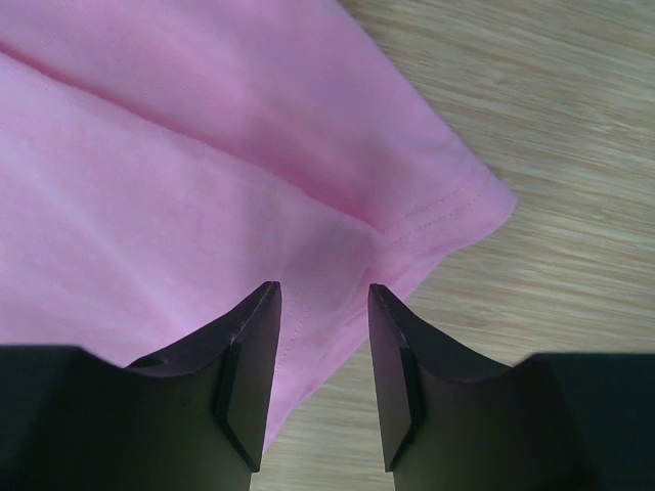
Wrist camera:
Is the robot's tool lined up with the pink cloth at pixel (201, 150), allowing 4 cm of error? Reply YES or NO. NO.
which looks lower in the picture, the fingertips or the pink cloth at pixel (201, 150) The fingertips.
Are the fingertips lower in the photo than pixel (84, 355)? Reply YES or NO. NO.
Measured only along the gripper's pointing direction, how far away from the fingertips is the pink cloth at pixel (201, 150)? About 0.036 m.
